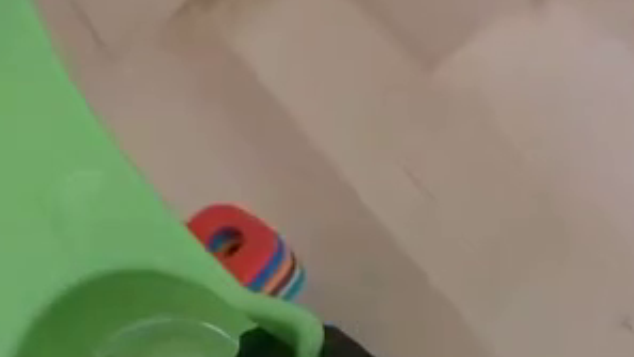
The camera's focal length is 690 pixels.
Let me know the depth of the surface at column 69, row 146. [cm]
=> 13.0
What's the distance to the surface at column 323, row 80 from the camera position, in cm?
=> 27.4
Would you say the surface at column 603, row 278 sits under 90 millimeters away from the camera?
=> no
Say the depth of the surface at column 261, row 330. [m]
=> 0.104
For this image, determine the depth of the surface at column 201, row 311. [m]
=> 0.120
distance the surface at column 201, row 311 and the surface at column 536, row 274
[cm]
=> 13.1
